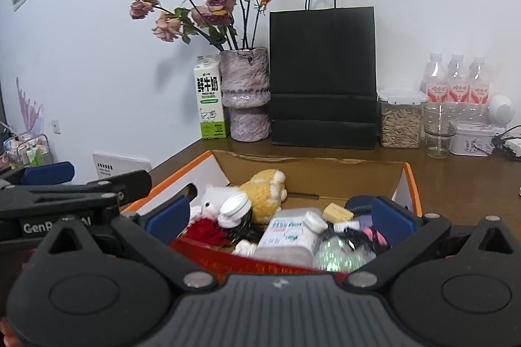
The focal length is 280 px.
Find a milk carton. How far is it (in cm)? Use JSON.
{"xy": [206, 73], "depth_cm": 73.0}
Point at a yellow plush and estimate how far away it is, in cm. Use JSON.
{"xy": [265, 189], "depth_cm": 36.8}
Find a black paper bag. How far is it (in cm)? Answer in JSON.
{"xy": [323, 89], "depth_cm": 63.5}
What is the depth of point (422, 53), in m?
0.636
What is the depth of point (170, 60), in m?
0.870
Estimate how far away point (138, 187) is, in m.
0.162
